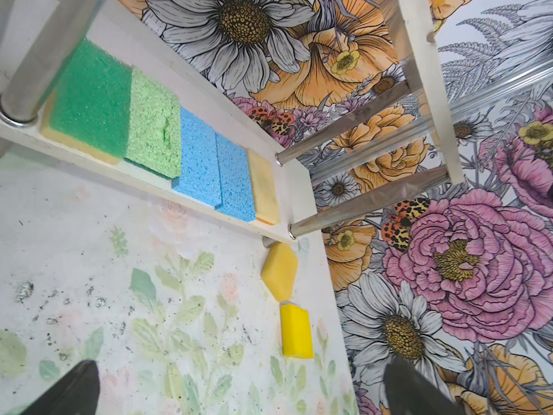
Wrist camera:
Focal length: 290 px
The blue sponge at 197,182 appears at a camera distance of 0.38 meters.
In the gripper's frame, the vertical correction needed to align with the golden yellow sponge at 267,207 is 0.13 meters down.
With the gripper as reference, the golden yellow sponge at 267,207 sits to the right.
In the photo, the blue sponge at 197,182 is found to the left of the gripper.
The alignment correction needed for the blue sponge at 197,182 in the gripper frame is 0.06 meters left and 0.05 meters down.
